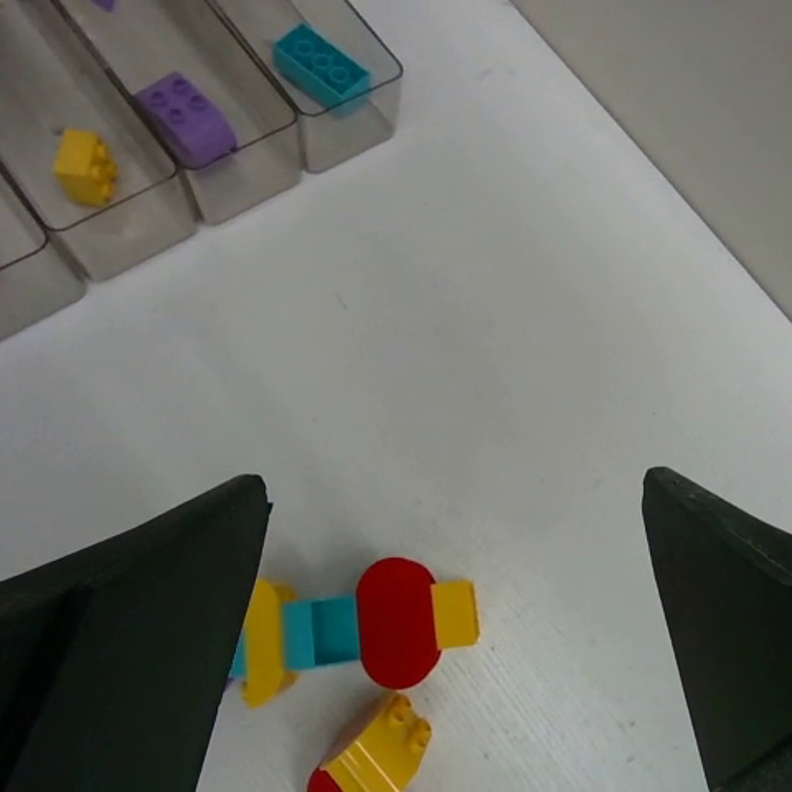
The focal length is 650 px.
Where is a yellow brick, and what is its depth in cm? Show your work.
Pixel: (86, 172)
Opposite edges: (78, 201), (93, 132)
Size in the image = √((93 − 78)² + (201 − 132)²) = 71 px
Real size ≈ 4.3 cm
Distance from the camera = focal length × real size / size in the image = 650 × 4.3 / 71 = 39.4 cm
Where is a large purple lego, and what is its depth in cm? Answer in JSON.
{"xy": [200, 136], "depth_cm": 40.0}
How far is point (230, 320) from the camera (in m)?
0.410
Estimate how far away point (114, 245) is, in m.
0.380
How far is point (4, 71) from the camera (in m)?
0.430
